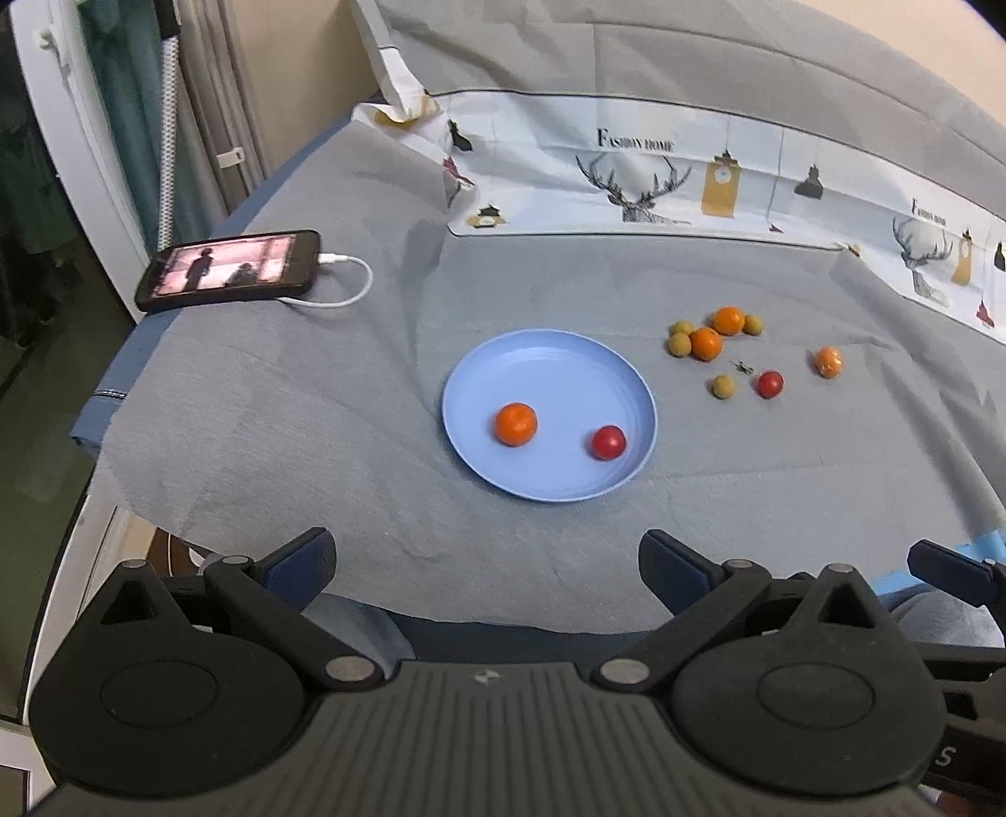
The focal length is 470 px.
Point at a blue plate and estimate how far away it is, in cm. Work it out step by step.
Location: (581, 387)
Opposite edges: (442, 415), (656, 415)
Size in pixels = 656 − 442 = 214 px
True size ≈ 19.8 cm
Distance = focal length × true size ÷ size in pixels = 470 × 19.8 ÷ 214 = 43.5 cm
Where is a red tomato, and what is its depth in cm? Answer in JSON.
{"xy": [609, 444], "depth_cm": 40.1}
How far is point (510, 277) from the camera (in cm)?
57.1
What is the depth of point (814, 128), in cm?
50.6
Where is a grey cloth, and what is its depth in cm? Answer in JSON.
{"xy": [263, 423], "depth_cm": 28.5}
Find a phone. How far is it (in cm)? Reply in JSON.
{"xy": [270, 265], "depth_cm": 32.8}
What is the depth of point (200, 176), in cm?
68.2
